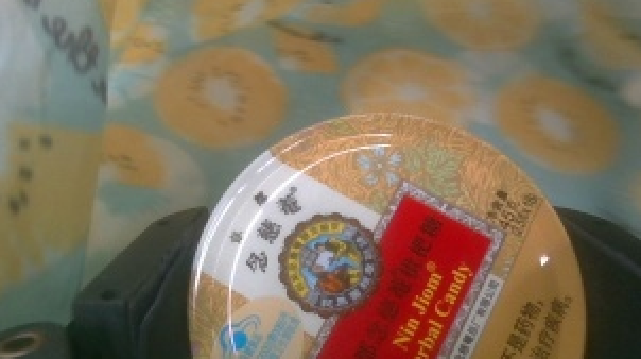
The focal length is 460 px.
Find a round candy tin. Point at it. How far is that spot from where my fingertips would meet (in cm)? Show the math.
Where the fingertips would meet: at (370, 236), depth ≈ 11.4 cm
Round candy tin: at (389, 296), depth ≈ 7.4 cm
Forward = object depth - fingertip depth = 7.4 - 11.4 = -4.0 cm
Right of the fingertips ≈ 0.0 cm
Down from the fingertips ≈ 0.7 cm
Straight-line distance = sqrt(forward^2 + right^2 + down^2) = sqrt((-4.0)^2 + 0.0^2 + 0.7^2) = 4.1 cm
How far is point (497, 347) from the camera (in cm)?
7.3
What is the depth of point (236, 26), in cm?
18.0
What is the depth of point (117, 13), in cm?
17.7
